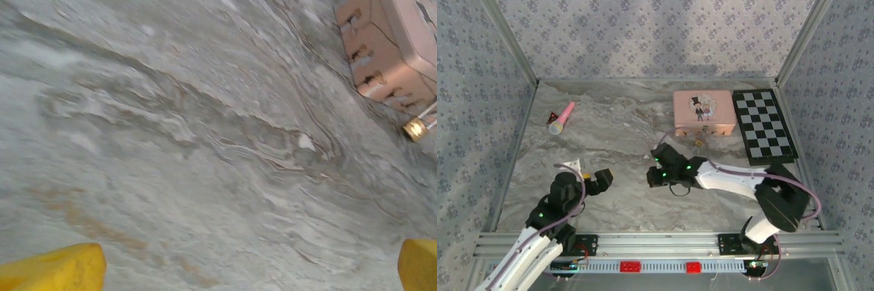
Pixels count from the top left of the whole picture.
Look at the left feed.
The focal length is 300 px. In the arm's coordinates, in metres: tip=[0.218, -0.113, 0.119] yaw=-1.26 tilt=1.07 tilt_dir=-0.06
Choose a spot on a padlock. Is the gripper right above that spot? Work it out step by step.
Padlock: at (414, 128)
Where the gripper would land: (147, 282)
Gap right in the picture ~ 0.336 m
Gap up in the picture ~ 0.211 m
Picture right, in the arm's axes = (cos(yaw), sin(yaw)) = (cos(-1.26), sin(-1.26)) = (0.306, -0.952)
Picture up, in the arm's axes = (-sin(yaw), cos(yaw)) = (0.952, 0.306)
Move = gap right * picture right + gap up * picture up = 0.336 * (0.306, -0.952) + 0.211 * (0.952, 0.306) = (0.304, -0.255) m
Goal = tip + move = (0.218, -0.113) + (0.304, -0.255) = (0.522, -0.368) m
Length of the move = sqrt(0.304**2 + (-0.255)**2) = 0.397 m
Lined up (within 0.02 m)? 0.397 >= 0.02, so no
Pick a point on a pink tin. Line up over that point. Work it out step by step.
Pink tin: at (408, 48)
Where the gripper would land: (147, 282)
Gap right in the picture ~ 0.240 m
Gap up in the picture ~ 0.256 m
Picture right, in the arm's axes = (cos(yaw), sin(yaw)) = (cos(-1.26), sin(-1.26)) = (0.306, -0.952)
Picture up, in the arm's axes = (-sin(yaw), cos(yaw)) = (0.952, 0.306)
Move = gap right * picture right + gap up * picture up = 0.240 * (0.306, -0.952) + 0.256 * (0.952, 0.306) = (0.317, -0.150) m
Goal = tip + move = (0.218, -0.113) + (0.317, -0.150) = (0.535, -0.263) m
Length of the move = sqrt(0.317**2 + (-0.150)**2) = 0.351 m
Lined up before the move (within 0.02 m)? 0.351 >= 0.02, so no
